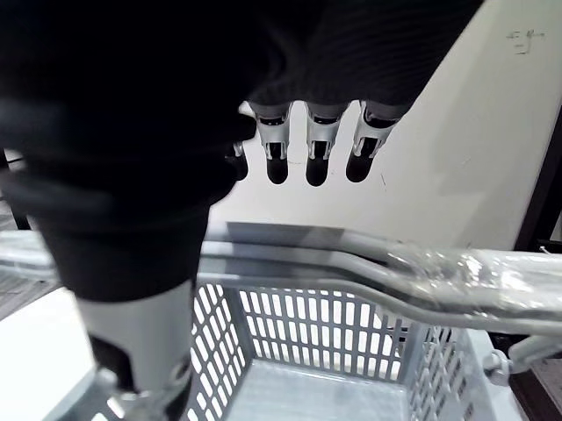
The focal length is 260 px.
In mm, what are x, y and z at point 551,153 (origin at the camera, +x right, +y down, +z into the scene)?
(449, -110, 421)

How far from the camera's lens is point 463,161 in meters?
0.457

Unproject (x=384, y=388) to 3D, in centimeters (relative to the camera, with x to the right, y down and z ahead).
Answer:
(14.0, 21.4, 33.6)

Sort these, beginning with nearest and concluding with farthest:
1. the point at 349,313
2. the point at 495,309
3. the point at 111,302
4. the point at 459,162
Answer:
the point at 111,302, the point at 495,309, the point at 349,313, the point at 459,162

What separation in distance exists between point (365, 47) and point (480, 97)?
489mm

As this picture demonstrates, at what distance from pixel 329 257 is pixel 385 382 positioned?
325 millimetres

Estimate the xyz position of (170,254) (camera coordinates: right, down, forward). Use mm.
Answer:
(-24, 8, 61)

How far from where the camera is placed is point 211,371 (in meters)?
0.302

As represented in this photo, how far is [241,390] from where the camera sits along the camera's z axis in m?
0.352

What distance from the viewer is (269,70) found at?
0.059 metres

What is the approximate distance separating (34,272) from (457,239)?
0.620 metres

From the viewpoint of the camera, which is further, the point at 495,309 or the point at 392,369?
the point at 392,369

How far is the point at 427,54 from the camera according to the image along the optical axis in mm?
64

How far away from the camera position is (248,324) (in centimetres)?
35.9

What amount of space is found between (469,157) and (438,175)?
0.053m

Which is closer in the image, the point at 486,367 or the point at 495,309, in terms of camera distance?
the point at 495,309

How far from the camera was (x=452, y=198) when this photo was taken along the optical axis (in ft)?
1.598

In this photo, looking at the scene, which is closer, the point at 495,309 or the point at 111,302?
the point at 111,302

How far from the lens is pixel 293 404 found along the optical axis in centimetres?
33.2

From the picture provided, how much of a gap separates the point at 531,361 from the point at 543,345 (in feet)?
0.049

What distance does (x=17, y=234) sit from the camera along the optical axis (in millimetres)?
167

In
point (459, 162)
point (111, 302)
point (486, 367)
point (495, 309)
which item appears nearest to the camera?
point (111, 302)

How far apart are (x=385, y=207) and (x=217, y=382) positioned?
16.24 inches
